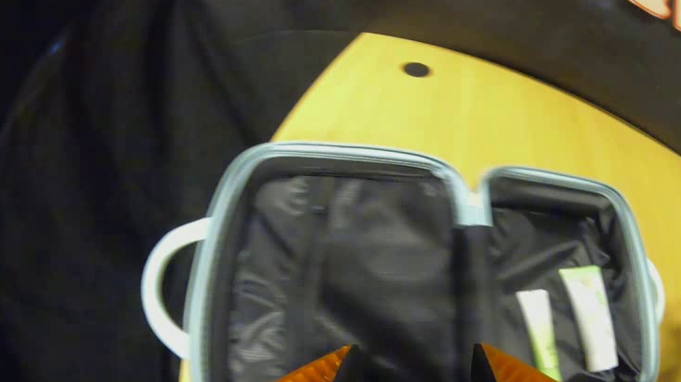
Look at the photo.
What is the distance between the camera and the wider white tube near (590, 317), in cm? 20.6 cm
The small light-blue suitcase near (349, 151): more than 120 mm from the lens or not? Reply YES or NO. YES
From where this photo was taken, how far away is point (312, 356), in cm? 19.6 cm
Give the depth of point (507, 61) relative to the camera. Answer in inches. 19.3 in
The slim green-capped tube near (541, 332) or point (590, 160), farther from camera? Point (590, 160)
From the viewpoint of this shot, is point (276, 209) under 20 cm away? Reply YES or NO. NO
